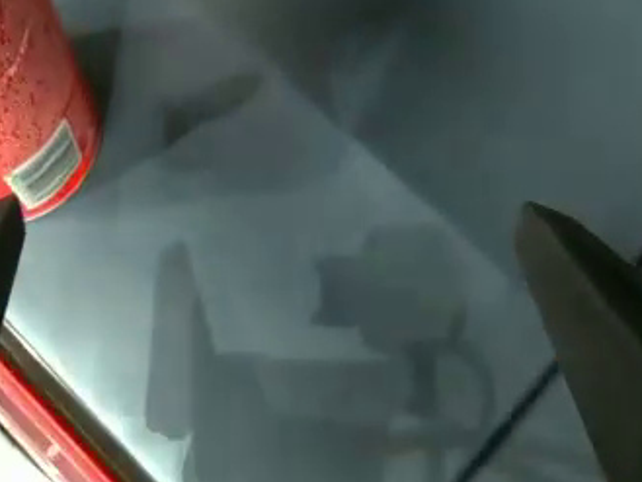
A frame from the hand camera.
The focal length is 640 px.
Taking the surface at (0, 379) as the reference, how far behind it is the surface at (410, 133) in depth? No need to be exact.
approx. 0.06 m
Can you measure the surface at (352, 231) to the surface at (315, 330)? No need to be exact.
approx. 0.04 m
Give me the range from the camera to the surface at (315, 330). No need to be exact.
approx. 0.24 m
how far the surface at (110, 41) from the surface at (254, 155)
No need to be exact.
approx. 0.08 m
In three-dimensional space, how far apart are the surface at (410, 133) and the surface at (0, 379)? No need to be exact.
approx. 0.18 m
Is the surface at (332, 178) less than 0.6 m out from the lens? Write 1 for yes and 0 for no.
1
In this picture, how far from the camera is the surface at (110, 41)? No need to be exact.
approx. 0.25 m
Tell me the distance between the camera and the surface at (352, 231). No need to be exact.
approx. 0.25 m
